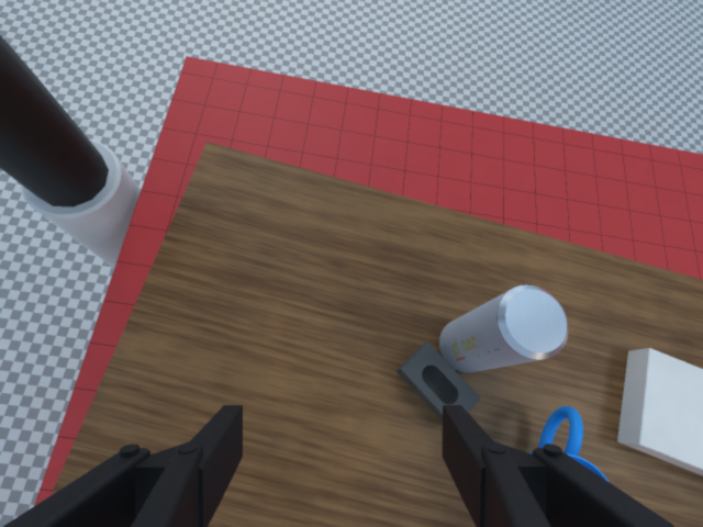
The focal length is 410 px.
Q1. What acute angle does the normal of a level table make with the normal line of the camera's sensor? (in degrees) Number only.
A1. 20

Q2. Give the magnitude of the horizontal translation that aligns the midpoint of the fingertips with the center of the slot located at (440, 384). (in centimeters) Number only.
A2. 11

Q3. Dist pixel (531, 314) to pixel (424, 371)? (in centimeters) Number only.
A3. 14

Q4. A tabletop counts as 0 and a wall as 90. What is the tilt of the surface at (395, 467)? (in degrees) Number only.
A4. 0

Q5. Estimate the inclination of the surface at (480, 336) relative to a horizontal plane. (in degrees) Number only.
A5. 90

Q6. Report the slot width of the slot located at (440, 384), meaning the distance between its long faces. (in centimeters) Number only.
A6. 2

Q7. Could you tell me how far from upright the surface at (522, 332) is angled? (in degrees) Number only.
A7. 90

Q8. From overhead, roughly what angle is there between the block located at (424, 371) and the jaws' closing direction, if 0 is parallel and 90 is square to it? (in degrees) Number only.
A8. 47

